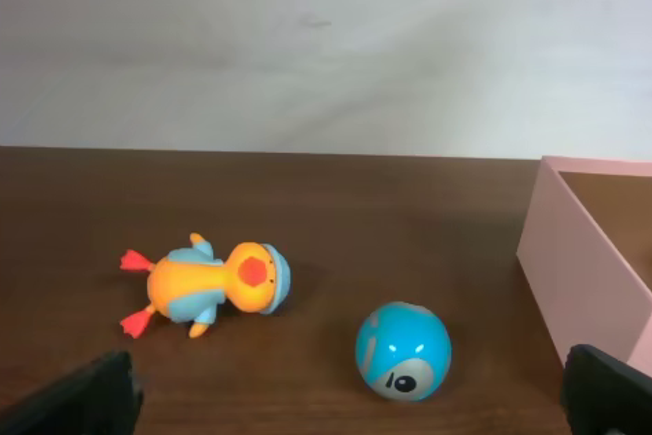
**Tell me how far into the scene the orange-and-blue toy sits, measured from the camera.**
About 311mm.

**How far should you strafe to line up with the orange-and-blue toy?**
Left: 113mm.

